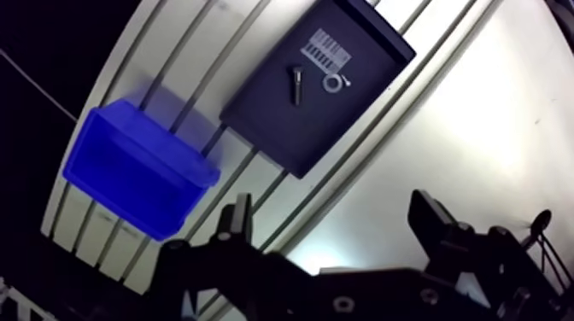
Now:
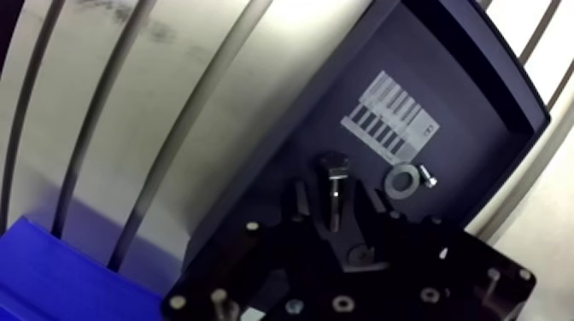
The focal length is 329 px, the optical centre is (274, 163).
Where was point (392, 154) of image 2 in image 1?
[326, 68]
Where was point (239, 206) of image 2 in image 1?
[251, 88]
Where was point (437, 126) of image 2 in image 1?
[350, 56]
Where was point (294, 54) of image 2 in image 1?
[281, 19]
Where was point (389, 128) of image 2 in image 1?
[324, 55]
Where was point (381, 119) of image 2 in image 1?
[320, 50]
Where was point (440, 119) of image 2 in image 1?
[352, 53]
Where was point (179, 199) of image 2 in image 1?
[221, 85]
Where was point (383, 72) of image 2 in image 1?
[320, 28]
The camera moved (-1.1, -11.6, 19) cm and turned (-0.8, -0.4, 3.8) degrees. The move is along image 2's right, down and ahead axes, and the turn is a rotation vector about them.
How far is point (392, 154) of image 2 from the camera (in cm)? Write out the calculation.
In image 1: (326, 68)
Lens distortion: too large to triangulate
Estimated depth ≈ 17.6 cm
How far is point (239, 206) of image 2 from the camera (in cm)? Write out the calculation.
In image 1: (251, 88)
Lens distortion: small
Without the rotation = (251, 88) rotated by (0.8, 0.4, -3.8) degrees = (248, 85)
Disparity in y = 85 - 206 = -121 px
Pixels from centre = 85 - 163 = -78 px
Depth = (focal length × move down - pixels from centre × move ahead) / disparity = (329 × (-11.6) - (-78) × 19) / (-121) = (-3816.4 - (-1482)) / (-121) = -2334.4 / (-121) = 19.3 cm
